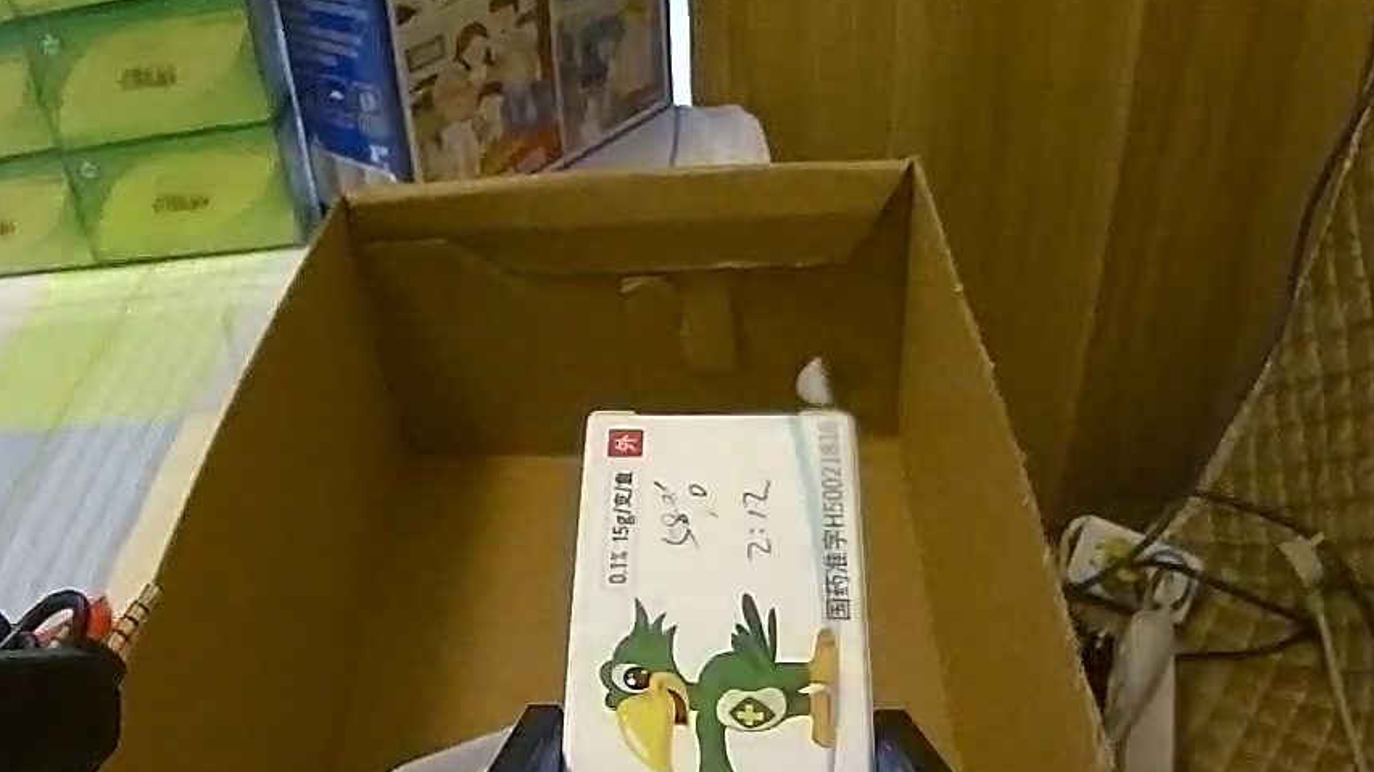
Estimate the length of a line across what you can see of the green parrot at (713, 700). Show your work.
Real size ≈ 2.6 cm
Edge pixels: (624, 736), (834, 654)
Apparent size = √((834 − 624)² + (736 − 654)²) = 225 px
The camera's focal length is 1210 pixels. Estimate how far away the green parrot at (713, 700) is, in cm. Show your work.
Depth = focal length × real size ÷ apparent size = 1210 × 2.6 ÷ 225 = 14.0 cm
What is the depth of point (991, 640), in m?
0.325
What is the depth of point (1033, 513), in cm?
27.5
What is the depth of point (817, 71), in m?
0.745
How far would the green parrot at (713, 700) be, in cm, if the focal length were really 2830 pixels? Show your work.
Depth = focal length × real size ÷ apparent size = 2830 × 2.6 ÷ 225 = 32.7 cm
